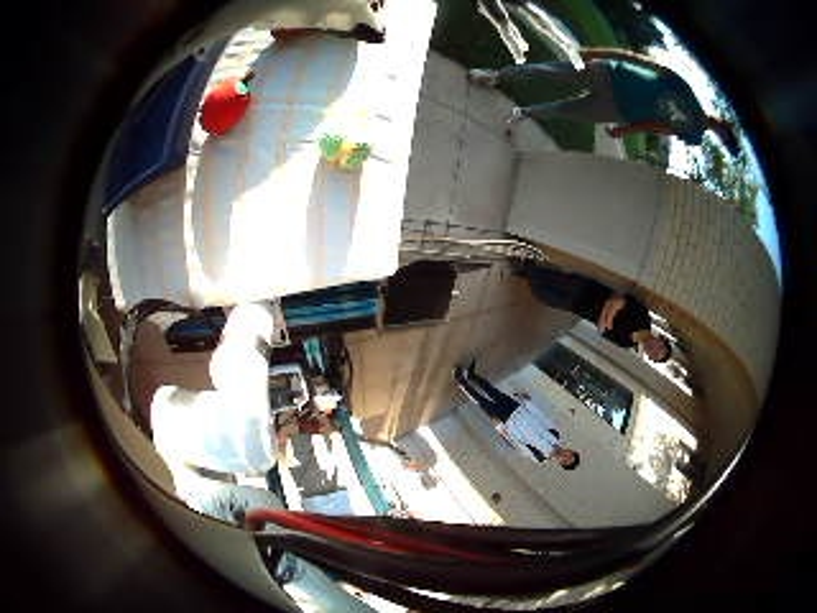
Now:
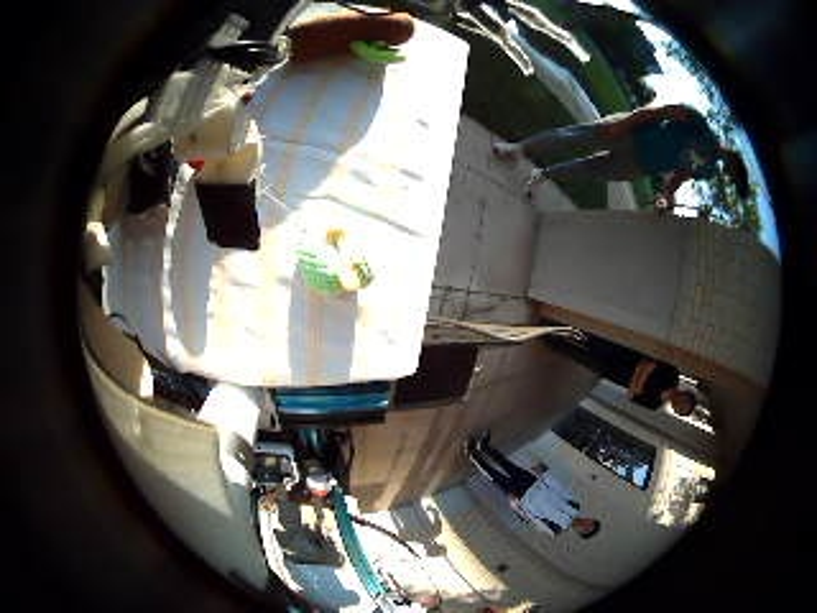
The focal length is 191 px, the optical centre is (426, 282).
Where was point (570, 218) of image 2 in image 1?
[549, 155]
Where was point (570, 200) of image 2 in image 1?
[553, 141]
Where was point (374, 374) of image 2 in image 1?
[362, 272]
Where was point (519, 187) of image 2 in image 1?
[498, 126]
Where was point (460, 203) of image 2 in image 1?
[438, 141]
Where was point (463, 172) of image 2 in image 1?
[440, 110]
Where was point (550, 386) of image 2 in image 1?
[530, 320]
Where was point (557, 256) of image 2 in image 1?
[535, 194]
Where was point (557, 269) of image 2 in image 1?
[534, 206]
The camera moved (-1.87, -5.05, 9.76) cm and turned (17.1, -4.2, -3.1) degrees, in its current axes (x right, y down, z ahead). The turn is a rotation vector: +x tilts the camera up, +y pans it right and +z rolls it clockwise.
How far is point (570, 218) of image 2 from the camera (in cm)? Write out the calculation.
Same point in image 1: (549, 155)
Lens distortion: too large to triangulate
Estimated depth ≈ 121.5 cm
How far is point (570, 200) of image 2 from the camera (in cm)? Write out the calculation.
Same point in image 1: (553, 141)
Lens distortion: too large to triangulate
Estimated depth ≈ 173.9 cm
